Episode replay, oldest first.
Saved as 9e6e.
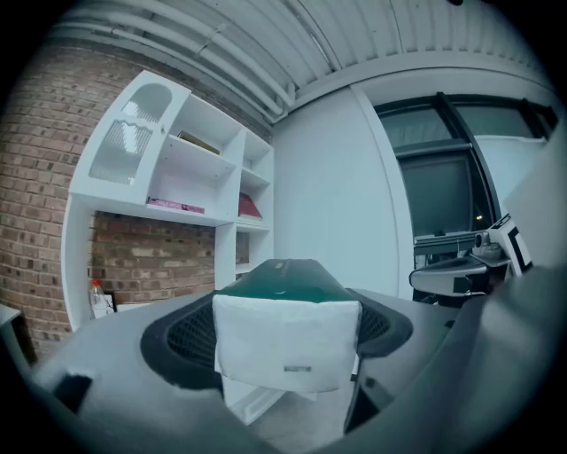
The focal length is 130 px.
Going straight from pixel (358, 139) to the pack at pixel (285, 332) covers 1.285 meters.
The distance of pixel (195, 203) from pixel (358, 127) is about 1.372 meters.
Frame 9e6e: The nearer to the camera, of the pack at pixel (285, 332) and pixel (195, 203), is the pack at pixel (285, 332).
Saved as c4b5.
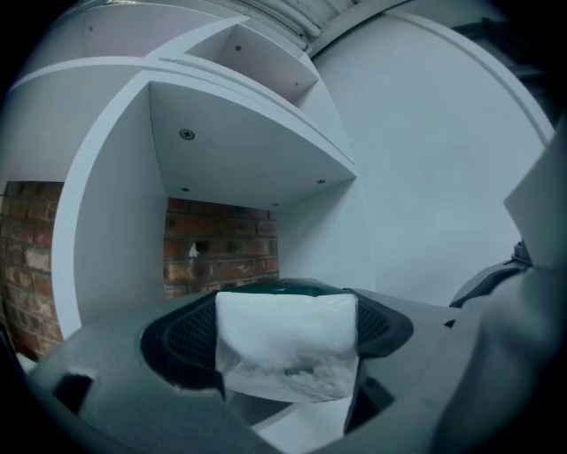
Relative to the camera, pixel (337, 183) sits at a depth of 0.213 meters.
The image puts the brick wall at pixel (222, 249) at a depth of 0.340 meters.
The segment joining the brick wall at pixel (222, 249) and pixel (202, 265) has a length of 0.066 meters.
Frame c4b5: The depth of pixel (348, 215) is 0.200 meters.
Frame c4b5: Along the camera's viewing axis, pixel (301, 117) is 0.122 meters out.
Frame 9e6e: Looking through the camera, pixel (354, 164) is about 0.907 meters away.
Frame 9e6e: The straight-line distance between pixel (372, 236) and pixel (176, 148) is 1.235 meters.
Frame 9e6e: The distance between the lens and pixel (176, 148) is 0.478 meters.
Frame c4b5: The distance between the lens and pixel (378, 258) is 0.179 meters.
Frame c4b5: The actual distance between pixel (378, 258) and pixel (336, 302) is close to 0.172 meters.
